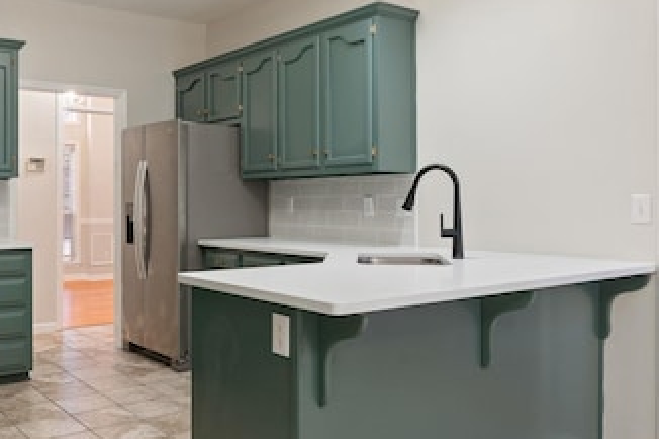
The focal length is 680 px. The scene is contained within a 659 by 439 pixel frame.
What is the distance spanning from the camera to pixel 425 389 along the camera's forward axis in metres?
2.33

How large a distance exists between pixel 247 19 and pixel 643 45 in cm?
315

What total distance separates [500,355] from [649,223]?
3.01 ft

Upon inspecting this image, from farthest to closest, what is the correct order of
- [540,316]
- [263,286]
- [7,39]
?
[7,39], [540,316], [263,286]

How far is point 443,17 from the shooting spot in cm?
381

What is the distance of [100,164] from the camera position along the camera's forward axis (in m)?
9.21

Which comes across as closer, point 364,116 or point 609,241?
point 609,241

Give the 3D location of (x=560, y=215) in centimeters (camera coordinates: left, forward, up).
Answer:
(-105, 329, 2)

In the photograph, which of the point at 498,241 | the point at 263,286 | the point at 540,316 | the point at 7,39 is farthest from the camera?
the point at 7,39

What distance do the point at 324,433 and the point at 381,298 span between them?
48 cm

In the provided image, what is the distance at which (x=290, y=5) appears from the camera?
4915 millimetres

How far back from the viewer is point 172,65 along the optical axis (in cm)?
560

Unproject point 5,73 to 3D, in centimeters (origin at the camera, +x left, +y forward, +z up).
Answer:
(218, 428, 98)

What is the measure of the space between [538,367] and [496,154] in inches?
46.2

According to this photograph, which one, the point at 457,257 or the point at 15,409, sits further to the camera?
the point at 15,409

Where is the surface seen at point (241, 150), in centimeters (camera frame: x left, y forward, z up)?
(64, 478, 49)

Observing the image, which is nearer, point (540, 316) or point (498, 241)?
point (540, 316)

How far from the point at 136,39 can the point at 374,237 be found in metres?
2.65

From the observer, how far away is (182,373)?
14.5 feet

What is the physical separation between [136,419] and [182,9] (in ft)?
10.7

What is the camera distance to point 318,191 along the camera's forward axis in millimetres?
4708

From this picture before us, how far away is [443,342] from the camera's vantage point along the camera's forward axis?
2387mm

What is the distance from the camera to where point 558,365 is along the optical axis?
292cm
